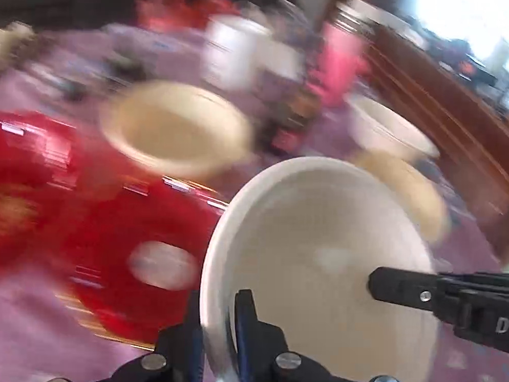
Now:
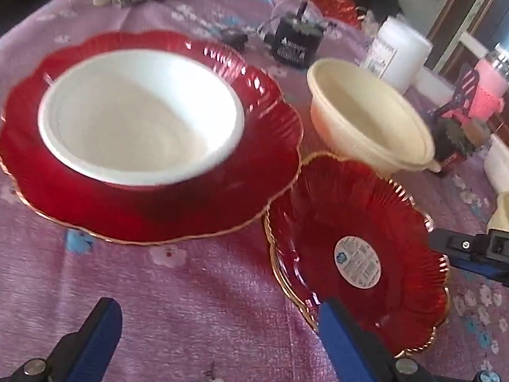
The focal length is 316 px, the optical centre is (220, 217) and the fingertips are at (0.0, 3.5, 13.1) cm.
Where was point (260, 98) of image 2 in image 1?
[60, 153]
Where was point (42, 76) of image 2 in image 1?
out of view
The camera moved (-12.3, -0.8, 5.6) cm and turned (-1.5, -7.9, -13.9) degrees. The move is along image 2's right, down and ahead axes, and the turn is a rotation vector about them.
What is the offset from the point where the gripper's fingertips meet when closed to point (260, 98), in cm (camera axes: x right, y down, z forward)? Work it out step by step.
In image 1: (60, 153)
Lens distortion: too large to triangulate
Estimated depth ≈ 23.0 cm
Right of the camera ≈ 3.1 cm
Down from the camera ≈ -9.2 cm
Offset = (right, down, depth) - fingertips = (3.1, -9.2, 23.0) - (0.0, 3.5, 13.1) = (3.1, -12.7, 9.9) cm
Between the fingers? no
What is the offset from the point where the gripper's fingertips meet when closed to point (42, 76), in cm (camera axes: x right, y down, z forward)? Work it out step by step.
In image 1: out of view, so can't triangulate
Estimated depth ≈ 18.7 cm
Right of the camera ≈ -13.1 cm
Down from the camera ≈ -10.4 cm
Offset = (right, down, depth) - fingertips = (-13.1, -10.4, 18.7) - (0.0, 3.5, 13.1) = (-13.1, -13.9, 5.6) cm
Between the fingers? no
